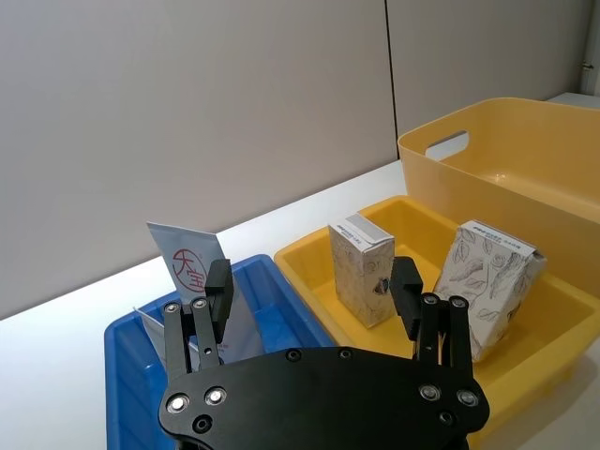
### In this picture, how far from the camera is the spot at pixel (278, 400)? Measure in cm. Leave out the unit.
11.1

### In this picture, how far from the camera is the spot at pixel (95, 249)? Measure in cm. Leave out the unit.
51.3

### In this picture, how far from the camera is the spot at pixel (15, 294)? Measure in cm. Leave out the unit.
48.9

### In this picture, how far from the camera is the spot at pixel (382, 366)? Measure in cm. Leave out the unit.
12.0

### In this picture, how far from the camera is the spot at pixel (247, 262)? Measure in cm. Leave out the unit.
38.7

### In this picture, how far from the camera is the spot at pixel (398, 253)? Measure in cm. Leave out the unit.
46.4

